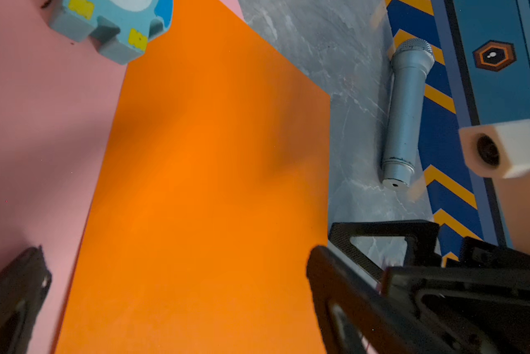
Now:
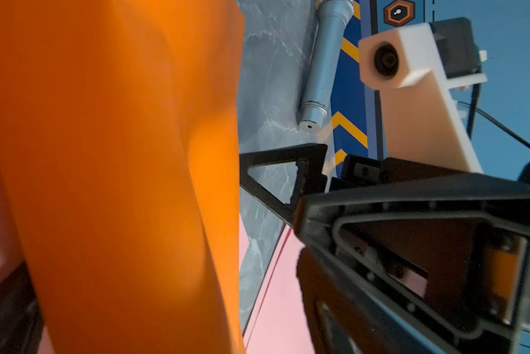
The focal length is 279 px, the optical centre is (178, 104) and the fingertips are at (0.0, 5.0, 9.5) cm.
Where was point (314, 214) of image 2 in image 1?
[398, 282]
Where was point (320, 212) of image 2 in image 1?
[404, 281]
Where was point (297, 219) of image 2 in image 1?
[383, 284]
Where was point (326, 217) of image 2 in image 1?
[410, 286]
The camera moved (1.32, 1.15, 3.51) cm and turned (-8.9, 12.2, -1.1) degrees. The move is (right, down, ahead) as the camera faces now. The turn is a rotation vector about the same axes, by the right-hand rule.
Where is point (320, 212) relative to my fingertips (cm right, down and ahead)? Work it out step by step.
Match in image 1: (404, 281)
Lens distortion: small, but non-square pixels can throw off triangulation
Estimated depth ≈ 10.8 cm
Right of the camera ≈ 5.5 cm
Down from the camera ≈ 3.9 cm
Offset = (right, down, depth) - fingertips = (5.5, 3.9, 10.8) - (0.0, 5.0, 9.5) = (5.5, -1.1, 1.3) cm
Between the fingers? no
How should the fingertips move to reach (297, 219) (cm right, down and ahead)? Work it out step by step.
Match in image 1: (383, 284)
Lens distortion: small
With the camera's turn undone = (383, 284) rotated by (8.9, -12.2, 1.1) degrees = (289, 215)
Shift in x = 289 - 297 = -8 px, too small to triangulate
Estimated depth ≈ 11.1 cm
Right of the camera ≈ 4.7 cm
Down from the camera ≈ 4.3 cm
Offset = (right, down, depth) - fingertips = (4.7, 4.3, 11.1) - (0.0, 5.0, 9.5) = (4.7, -0.7, 1.6) cm
Between the fingers? no
